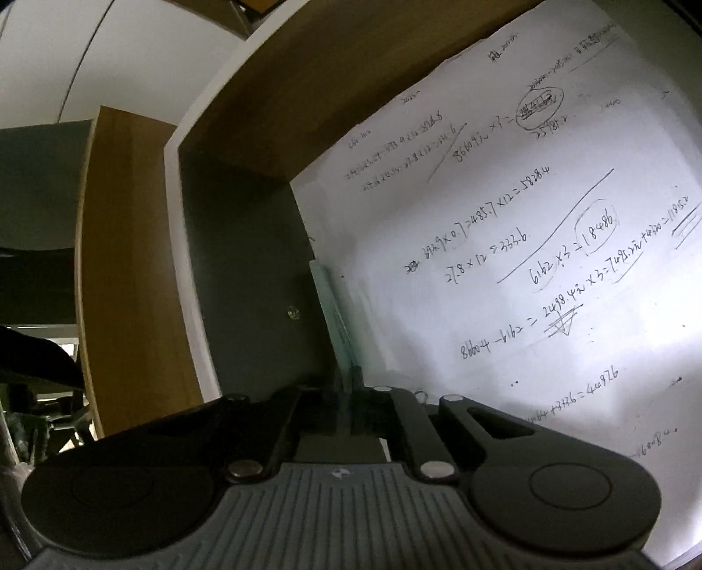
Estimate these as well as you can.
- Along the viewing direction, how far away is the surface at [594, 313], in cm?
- 12.5 cm
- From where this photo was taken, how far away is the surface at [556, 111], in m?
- 0.128 m
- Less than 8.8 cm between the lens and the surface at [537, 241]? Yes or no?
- No
